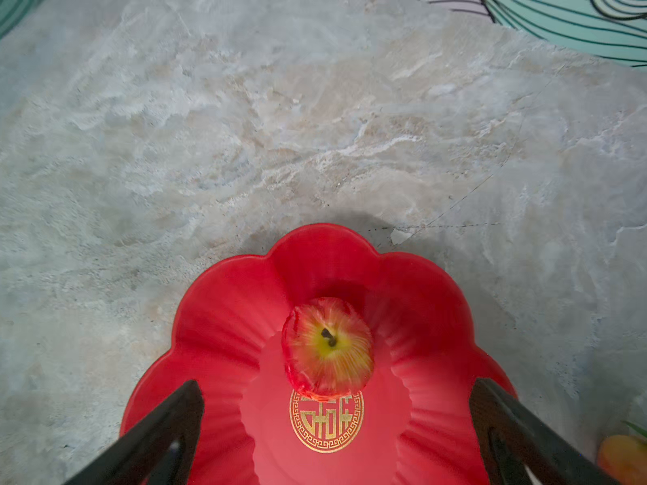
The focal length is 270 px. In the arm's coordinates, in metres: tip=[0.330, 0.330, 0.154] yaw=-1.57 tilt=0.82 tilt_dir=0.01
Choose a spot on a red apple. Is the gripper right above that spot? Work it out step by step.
Red apple: pixel (327, 348)
Spot straight below the gripper: (334, 373)
Error right in the picture: about -0.005 m
Error up in the picture: about 0.013 m
Picture right, in the arm's axes = (cos(yaw), sin(yaw)) = (cos(-1.57), sin(-1.57)) = (0.001, -1.000)
Picture up, in the arm's axes = (-sin(yaw), cos(yaw)) = (1.000, 0.001)
Move = error right * picture right + error up * picture up = -0.005 * (0.001, -1.000) + 0.013 * (1.000, 0.001) = (0.013, 0.005) m
Goal = tip + move = (0.330, 0.330) + (0.013, 0.005) = (0.343, 0.335) m
Length of the move = sqrt(0.013^2 + 0.005^2) = 0.014 m
Lined up (within 0.02 m)? 0.014 < 0.02, so yes
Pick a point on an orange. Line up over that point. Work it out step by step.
Orange: pixel (643, 462)
Spot straight below the gripper: (334, 373)
Error right in the picture: about 0.200 m
Error up in the picture: about -0.054 m
Picture right, in the arm's axes = (cos(yaw), sin(yaw)) = (cos(-1.57), sin(-1.57)) = (0.001, -1.000)
Picture up, in the arm's axes = (-sin(yaw), cos(yaw)) = (1.000, 0.001)
Move = error right * picture right + error up * picture up = 0.200 * (0.001, -1.000) + (-0.054) * (1.000, 0.001) = (-0.054, -0.200) m
Goal = tip + move = (0.330, 0.330) + (-0.054, -0.200) = (0.276, 0.130) m
Length of the move = sqrt((-0.054)^2 + (-0.200)^2) = 0.207 m
Lined up to begin with (within 0.02 m)? 0.207 >= 0.02, so no
